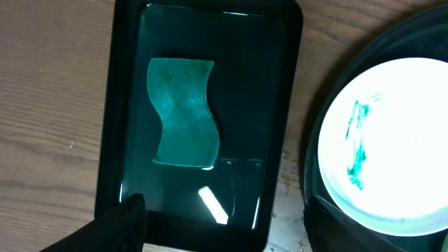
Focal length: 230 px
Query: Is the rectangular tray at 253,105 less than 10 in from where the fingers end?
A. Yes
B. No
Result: A
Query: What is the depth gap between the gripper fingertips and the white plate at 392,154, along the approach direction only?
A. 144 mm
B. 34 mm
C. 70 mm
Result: A
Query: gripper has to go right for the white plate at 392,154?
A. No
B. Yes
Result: B
